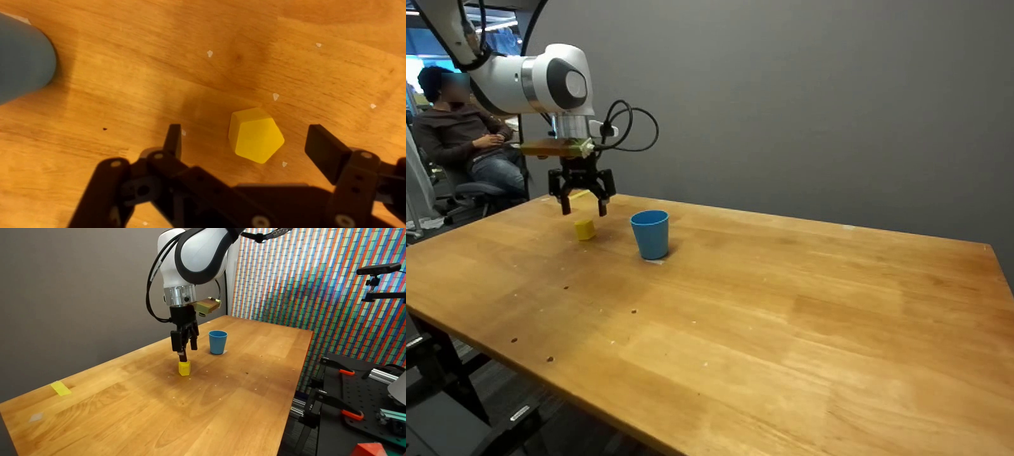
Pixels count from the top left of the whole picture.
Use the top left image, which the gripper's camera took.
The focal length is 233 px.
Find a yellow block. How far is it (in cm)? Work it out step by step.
Location: (260, 139)
Opposite edges: (231, 114), (273, 154)
Span in pixels = sqrt((273 - 231)**2 + (154 - 114)**2) = 58 px
True span ~ 5.1 cm
Depth = focal length * true span / span in pixels = 233 * 5.1 / 58 = 20.5 cm
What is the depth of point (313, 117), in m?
0.228
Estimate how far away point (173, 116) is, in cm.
22.4
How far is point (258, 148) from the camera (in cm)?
19.2
